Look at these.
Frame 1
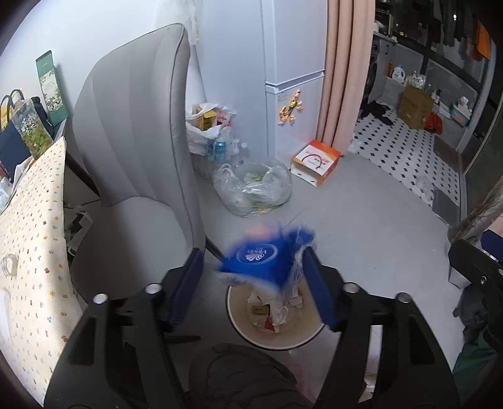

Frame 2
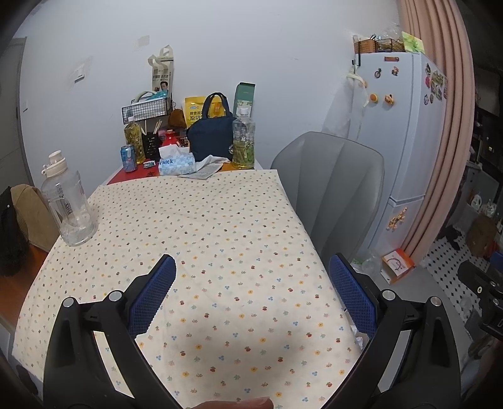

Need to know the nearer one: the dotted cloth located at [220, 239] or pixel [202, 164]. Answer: dotted cloth located at [220, 239]
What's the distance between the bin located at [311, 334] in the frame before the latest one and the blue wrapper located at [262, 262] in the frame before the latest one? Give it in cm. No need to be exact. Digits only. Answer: 37
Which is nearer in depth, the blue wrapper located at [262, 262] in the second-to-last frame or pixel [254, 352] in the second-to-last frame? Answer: blue wrapper located at [262, 262] in the second-to-last frame
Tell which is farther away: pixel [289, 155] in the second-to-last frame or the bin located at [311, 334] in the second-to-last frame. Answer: pixel [289, 155] in the second-to-last frame
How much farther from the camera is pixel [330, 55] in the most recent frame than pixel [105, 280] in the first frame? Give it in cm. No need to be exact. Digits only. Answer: 51
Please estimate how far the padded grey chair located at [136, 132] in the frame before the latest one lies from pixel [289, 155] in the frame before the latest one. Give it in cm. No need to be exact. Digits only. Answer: 85
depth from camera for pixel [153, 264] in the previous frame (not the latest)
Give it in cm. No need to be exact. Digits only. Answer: 43
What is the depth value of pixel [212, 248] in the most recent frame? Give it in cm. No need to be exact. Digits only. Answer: 38
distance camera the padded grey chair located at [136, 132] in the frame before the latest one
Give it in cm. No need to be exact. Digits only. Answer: 39
